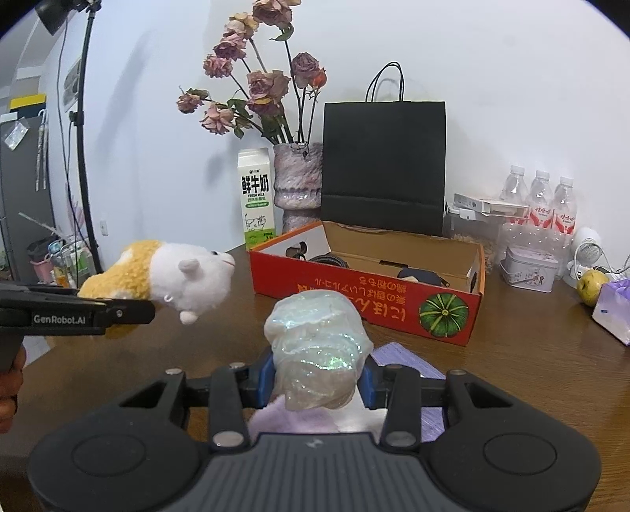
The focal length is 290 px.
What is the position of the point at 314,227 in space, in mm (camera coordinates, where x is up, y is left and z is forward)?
(110, 4, 571)

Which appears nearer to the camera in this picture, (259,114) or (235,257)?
(259,114)

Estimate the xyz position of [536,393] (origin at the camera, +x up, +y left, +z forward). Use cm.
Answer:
(-11.3, -22.7, 22.3)

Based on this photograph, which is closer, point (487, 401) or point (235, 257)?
point (487, 401)

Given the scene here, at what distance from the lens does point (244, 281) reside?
496 mm

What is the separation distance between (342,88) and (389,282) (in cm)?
52.0

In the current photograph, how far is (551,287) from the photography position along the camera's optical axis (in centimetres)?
42.4

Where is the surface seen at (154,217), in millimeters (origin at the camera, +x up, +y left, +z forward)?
(266, 651, 1027)

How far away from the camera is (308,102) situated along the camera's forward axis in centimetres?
62.0

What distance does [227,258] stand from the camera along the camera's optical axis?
0.207 m

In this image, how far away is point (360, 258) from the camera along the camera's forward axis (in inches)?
22.92

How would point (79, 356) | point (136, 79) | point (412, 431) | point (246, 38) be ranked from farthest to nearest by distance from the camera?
point (136, 79)
point (246, 38)
point (79, 356)
point (412, 431)

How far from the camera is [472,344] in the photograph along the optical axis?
1.028 ft

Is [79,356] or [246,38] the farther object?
[246,38]

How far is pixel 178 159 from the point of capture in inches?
34.13

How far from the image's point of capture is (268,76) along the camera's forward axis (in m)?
0.434

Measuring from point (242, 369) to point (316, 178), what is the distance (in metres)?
0.552

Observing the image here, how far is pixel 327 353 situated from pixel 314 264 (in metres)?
0.262

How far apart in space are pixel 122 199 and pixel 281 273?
115.5cm

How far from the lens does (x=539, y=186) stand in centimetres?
45.2

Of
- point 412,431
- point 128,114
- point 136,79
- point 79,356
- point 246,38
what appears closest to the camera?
point 412,431

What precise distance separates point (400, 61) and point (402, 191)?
32.4cm

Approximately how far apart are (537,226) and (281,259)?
508mm
